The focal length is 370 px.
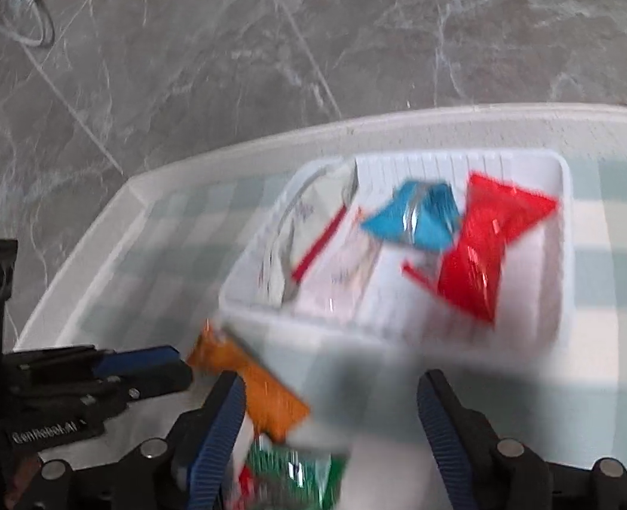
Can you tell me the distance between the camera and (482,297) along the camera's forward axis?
20.9 centimetres

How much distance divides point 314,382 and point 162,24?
0.397 metres

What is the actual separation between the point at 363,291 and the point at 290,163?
0.673 ft

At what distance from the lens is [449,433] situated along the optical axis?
80 mm

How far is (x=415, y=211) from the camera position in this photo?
24.2 cm

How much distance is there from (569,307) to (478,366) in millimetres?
68

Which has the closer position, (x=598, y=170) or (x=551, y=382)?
(x=551, y=382)

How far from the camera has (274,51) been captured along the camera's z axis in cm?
32.3

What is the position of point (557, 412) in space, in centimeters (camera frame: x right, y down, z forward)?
(13.8, 8.7, 16.0)

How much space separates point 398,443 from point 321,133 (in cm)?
30.6

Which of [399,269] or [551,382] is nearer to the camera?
[551,382]

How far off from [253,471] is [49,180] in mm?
566

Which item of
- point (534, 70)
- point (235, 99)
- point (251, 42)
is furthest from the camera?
point (235, 99)

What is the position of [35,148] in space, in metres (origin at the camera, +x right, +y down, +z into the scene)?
(-0.462, -0.186, 0.464)

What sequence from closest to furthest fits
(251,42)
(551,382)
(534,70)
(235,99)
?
(551,382), (534,70), (251,42), (235,99)

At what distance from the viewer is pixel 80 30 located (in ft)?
1.173

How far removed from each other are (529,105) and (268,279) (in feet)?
0.891

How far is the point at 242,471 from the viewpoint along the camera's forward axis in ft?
0.681

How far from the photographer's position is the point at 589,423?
0.145 metres

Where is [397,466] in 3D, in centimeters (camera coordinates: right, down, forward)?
(4.8, 12.2, 18.5)

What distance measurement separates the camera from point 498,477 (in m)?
0.062

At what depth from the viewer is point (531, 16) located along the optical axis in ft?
0.651

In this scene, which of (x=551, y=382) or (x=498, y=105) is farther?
(x=498, y=105)
